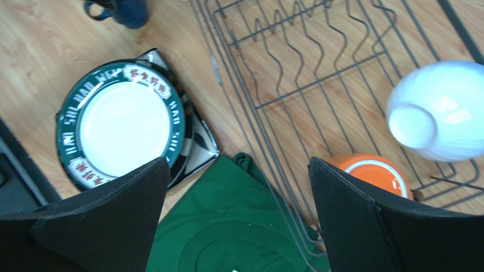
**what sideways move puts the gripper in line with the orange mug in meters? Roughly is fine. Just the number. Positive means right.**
0.13

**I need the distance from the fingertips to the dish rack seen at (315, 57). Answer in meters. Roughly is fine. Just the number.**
0.30

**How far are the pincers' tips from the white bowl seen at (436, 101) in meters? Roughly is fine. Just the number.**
0.23

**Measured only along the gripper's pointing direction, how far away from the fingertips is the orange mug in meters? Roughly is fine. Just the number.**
0.05

